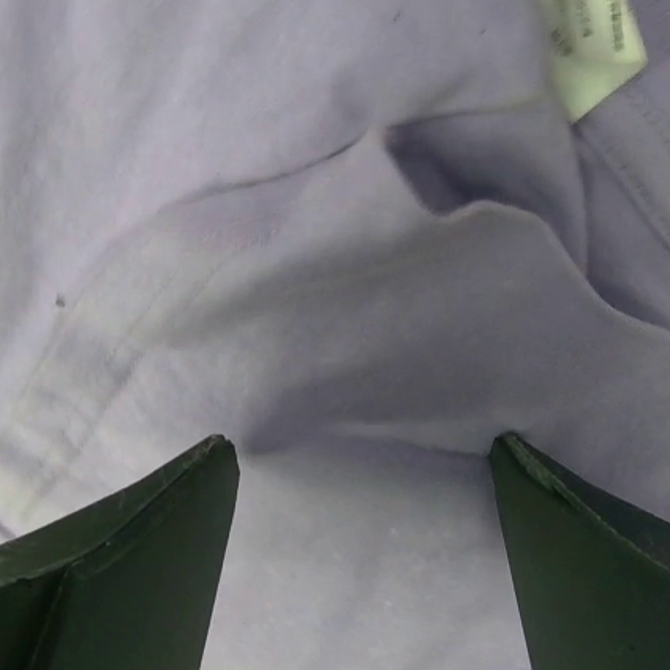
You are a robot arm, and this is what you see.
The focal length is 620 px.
- With 3.8 centimetres more along my pointing direction, would I still be short of the cloth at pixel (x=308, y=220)? Reply YES or NO.
- NO
- Estimate how far the cloth sits to the left or right of the gripper tips.
- left by 1.1 centimetres
